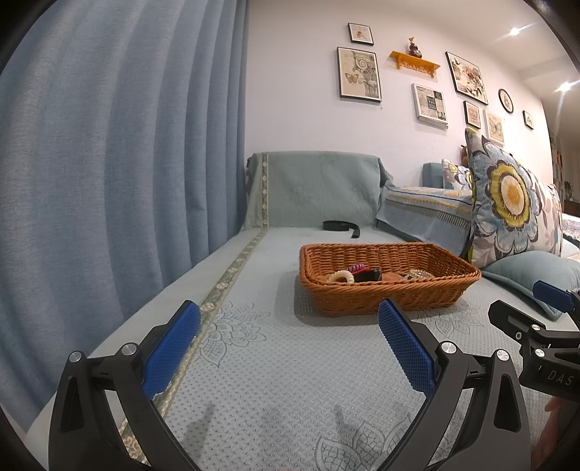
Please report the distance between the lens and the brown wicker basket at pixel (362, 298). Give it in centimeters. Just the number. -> 26.8
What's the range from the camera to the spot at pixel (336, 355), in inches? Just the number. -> 8.5
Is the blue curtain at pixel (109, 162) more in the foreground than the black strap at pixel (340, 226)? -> yes
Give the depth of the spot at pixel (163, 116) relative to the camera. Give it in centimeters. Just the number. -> 50.2
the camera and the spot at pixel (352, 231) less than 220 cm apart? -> yes
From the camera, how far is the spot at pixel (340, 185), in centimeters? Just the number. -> 122.0
